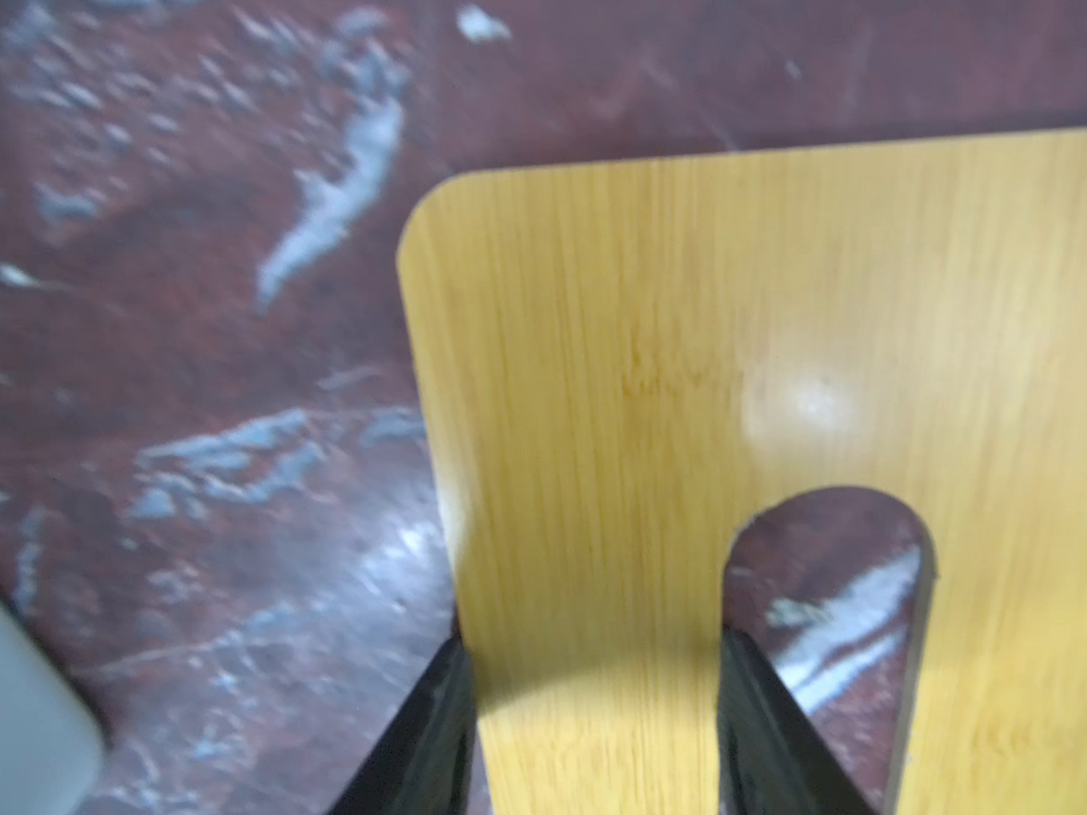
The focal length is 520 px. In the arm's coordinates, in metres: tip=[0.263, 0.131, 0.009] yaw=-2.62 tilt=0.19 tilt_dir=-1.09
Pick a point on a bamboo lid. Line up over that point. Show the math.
Bamboo lid: pixel (832, 311)
Where the gripper would land: (603, 657)
Offset right in the image: about 0.033 m
Offset up in the image: about 0.061 m
Image right, in the arm's axes = (cos(yaw), sin(yaw)) = (cos(-2.62), sin(-2.62)) = (-0.867, -0.498)
Image up, in the arm's axes = (-sin(yaw), cos(yaw)) = (0.498, -0.867)
Move = offset right * image right + offset up * image up = 0.033 * (-0.867, -0.498) + 0.061 * (0.498, -0.867) = (0.002, -0.069) m
Target = tip + move = (0.263, 0.131) + (0.002, -0.069) = (0.265, 0.062) m
Length of the move = sqrt(0.002^2 + (-0.069)^2) = 0.069 m
Lined up to begin with (within 0.02 m)? 0.069 >= 0.02, so no
